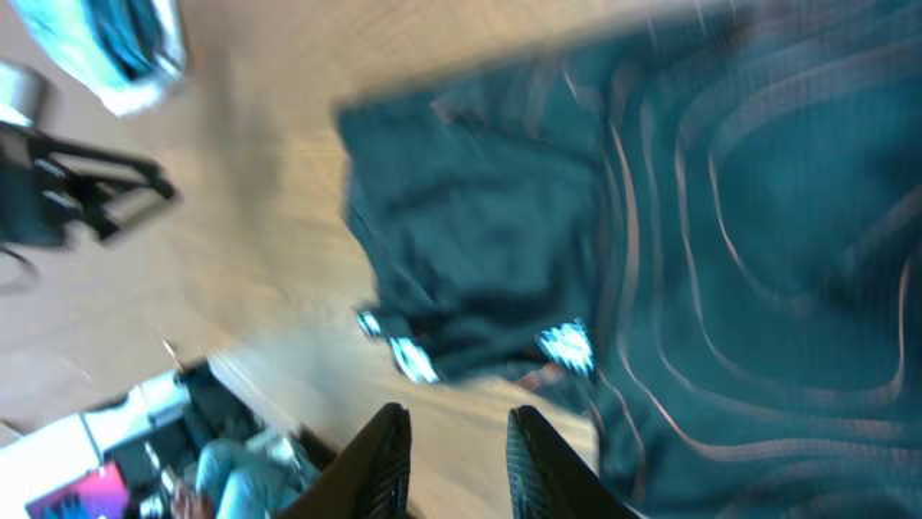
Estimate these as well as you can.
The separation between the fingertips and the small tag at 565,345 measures 15.7 cm.
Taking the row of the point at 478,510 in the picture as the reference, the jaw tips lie above it.
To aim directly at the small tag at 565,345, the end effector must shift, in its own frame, down.
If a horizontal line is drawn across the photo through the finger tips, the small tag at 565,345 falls above it.
